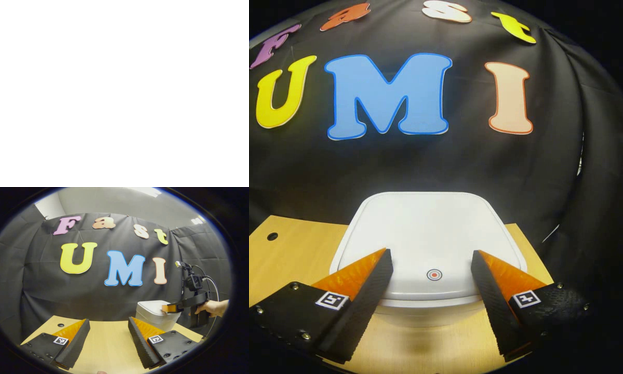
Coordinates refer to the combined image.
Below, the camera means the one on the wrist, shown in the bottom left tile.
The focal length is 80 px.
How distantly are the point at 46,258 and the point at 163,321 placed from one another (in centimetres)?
109.3

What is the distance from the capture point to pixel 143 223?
97.5cm

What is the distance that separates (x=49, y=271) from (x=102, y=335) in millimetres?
811

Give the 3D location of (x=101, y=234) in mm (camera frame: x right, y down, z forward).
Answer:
(-217, -566, 752)

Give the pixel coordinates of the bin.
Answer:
(153,311)

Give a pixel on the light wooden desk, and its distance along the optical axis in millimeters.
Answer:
(105, 343), 382 millimeters

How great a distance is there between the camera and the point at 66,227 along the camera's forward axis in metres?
0.612

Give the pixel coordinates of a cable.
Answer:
(216, 288)

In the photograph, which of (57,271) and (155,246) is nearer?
(57,271)

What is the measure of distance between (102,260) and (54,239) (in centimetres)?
65.1

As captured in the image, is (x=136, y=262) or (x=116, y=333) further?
(x=136, y=262)

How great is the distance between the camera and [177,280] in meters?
1.038

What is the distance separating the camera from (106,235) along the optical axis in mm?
769

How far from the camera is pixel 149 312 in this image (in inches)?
14.35

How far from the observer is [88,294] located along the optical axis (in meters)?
0.684

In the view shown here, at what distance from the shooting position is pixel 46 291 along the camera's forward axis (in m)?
0.534

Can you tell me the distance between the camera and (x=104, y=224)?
80.4 centimetres

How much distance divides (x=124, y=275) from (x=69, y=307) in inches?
25.45

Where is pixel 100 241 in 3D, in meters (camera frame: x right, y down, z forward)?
(-0.224, -0.461, 0.743)

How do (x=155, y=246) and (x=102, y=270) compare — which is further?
(x=155, y=246)
